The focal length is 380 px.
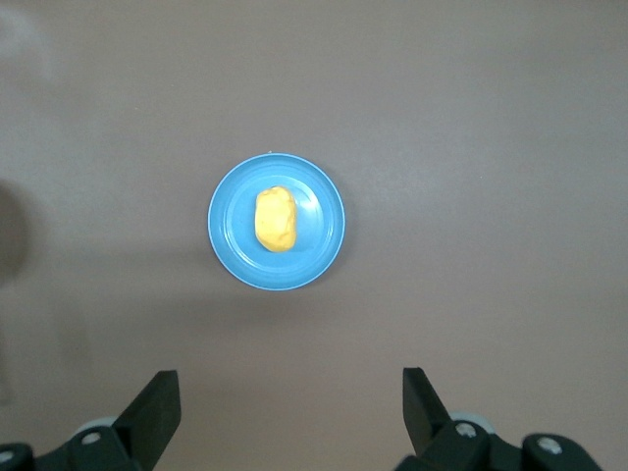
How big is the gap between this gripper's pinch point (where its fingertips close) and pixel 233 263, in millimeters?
406

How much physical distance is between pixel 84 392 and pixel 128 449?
598mm

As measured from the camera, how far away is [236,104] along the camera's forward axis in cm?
55.5

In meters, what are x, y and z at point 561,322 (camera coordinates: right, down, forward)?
(0.370, 0.129, 0.568)

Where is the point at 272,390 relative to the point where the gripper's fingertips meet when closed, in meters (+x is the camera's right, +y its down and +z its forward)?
(-0.057, 0.177, 0.421)

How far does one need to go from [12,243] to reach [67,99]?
0.235 metres

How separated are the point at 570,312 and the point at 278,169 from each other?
487 millimetres

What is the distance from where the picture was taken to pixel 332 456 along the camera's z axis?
1.940 feet

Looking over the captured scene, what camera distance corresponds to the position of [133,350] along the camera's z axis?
1.916 feet

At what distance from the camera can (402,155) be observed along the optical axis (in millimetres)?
556

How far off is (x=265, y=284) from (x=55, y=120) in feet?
1.303

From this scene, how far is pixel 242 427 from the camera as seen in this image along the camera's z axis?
59.1cm

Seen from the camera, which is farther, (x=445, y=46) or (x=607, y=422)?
(x=607, y=422)

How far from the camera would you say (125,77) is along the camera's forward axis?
1.818ft

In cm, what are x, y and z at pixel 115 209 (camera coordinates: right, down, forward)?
(-30.3, -4.2, 56.9)

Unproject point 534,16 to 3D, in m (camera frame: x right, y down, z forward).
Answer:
(0.310, -0.315, 0.536)

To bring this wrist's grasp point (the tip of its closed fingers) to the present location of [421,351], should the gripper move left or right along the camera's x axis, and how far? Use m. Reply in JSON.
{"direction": "right", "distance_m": 0.170}

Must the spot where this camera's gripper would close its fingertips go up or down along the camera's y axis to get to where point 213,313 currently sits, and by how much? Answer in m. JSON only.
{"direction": "down", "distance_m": 0.057}

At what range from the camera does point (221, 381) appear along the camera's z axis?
0.585 m

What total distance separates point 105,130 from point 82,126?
0.035 m

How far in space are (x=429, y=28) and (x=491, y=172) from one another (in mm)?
225

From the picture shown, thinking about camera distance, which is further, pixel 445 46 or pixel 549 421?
pixel 549 421

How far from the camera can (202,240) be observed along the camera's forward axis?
570 mm

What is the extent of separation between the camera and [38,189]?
568 mm
